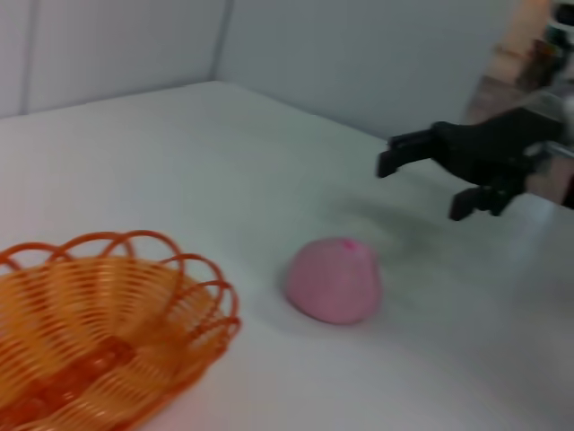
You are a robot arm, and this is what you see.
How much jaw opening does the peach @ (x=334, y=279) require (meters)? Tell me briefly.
Measured across, the peach @ (x=334, y=279) comes to 0.061 metres.
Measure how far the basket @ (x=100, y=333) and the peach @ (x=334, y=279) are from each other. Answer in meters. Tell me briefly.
The segment joining the basket @ (x=100, y=333) and the peach @ (x=334, y=279) has a length of 0.136 metres.
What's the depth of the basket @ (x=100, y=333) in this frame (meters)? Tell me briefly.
The range from the camera to the basket @ (x=100, y=333) is 0.280 metres.
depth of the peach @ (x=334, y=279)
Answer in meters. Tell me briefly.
The peach @ (x=334, y=279) appears at a camera distance of 0.331 metres.
